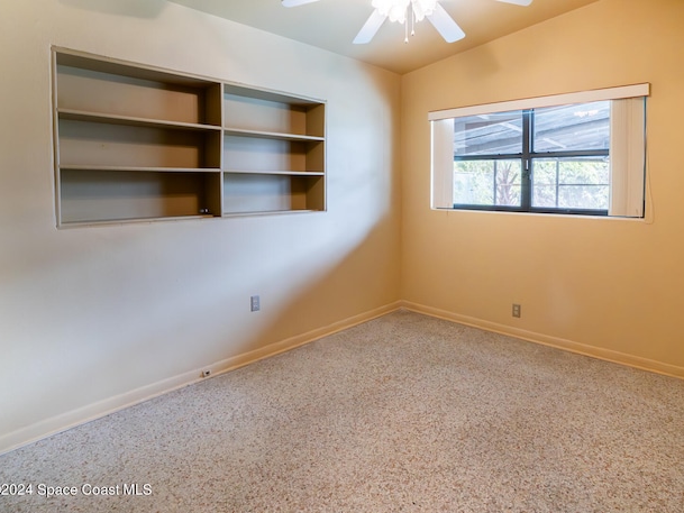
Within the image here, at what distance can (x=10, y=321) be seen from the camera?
2.27m

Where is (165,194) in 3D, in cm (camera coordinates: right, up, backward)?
(-123, 43, -309)

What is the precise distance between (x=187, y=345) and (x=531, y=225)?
292 cm

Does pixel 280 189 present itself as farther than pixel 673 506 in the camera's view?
Yes

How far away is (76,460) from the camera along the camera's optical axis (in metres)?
2.17

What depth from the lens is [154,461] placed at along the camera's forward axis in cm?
214

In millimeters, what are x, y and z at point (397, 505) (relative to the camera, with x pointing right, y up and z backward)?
(230, -1040, -1825)

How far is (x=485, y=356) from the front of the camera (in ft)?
11.3

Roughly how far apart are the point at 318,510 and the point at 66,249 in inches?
74.8

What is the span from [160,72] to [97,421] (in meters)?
2.13

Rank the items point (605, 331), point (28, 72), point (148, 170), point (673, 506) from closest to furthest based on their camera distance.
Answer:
point (673, 506)
point (28, 72)
point (148, 170)
point (605, 331)

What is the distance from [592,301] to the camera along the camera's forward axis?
11.3 feet

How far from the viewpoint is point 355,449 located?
2226 millimetres

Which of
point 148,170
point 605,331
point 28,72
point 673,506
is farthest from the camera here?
point 605,331

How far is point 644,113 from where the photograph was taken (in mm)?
3102

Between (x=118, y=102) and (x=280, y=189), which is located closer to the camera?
(x=118, y=102)

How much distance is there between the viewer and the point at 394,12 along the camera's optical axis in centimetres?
239

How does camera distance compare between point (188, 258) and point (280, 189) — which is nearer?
point (188, 258)

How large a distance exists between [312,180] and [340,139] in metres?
0.45

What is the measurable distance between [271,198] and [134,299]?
141 cm

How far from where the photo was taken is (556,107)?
3542mm

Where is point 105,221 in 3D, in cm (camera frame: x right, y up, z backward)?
(-142, 21, -265)

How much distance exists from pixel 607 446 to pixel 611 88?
8.17 feet
